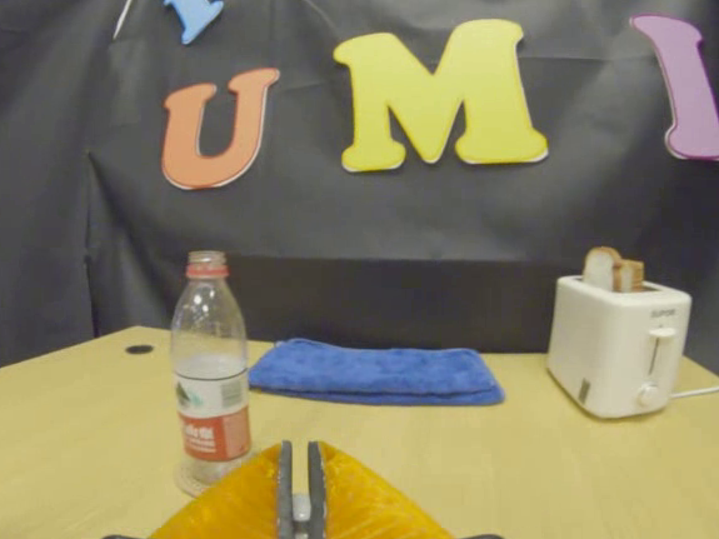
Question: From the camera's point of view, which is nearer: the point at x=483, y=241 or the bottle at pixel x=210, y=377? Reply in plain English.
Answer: The bottle at pixel x=210, y=377 sits closer.

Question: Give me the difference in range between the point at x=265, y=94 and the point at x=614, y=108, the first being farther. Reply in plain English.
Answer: Estimated 264 mm.

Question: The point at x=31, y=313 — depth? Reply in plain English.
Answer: 744 mm or so.

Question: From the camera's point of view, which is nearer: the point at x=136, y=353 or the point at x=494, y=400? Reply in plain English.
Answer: The point at x=494, y=400 is in front.

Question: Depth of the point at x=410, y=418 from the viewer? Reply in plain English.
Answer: 458 mm.

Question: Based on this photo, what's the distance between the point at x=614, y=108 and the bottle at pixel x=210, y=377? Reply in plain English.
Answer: roughly 700 mm

